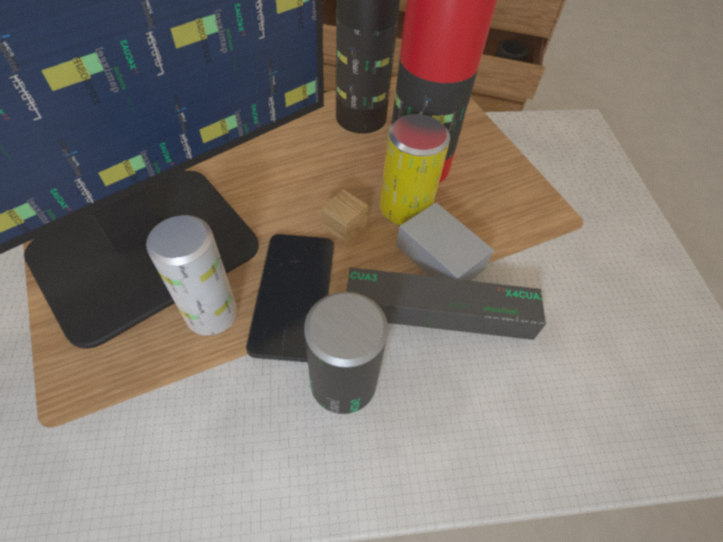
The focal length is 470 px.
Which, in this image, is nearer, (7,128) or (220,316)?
(7,128)

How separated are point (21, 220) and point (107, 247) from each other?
0.382 ft

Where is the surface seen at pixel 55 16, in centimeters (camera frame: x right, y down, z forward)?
(-21.6, -18.0, 33.3)

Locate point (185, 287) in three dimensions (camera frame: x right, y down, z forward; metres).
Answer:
(-0.152, 0.014, 0.407)

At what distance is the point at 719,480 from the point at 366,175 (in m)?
0.50

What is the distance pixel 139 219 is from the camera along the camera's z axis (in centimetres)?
51.5

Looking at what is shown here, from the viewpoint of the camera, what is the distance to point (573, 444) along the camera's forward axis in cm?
44.5

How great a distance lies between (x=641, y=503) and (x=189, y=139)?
54.6cm

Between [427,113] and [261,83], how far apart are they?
0.18 m

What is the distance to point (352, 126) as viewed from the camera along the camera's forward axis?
670mm

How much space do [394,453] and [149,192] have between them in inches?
16.58

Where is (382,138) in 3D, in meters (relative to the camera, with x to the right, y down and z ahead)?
(0.030, -0.190, 0.675)

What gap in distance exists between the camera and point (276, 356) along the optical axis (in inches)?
18.50

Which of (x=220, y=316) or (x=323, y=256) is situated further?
(x=323, y=256)

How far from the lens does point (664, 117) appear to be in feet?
6.91

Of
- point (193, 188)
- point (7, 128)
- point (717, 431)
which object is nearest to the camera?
point (7, 128)

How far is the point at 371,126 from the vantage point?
672 millimetres

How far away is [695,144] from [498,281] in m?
2.01

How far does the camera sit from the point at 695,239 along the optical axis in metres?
1.71

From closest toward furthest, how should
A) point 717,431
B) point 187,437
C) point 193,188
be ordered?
point 187,437
point 717,431
point 193,188

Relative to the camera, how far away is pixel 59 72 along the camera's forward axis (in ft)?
1.17

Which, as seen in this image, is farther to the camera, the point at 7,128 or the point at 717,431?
the point at 717,431

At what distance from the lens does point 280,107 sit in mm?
525
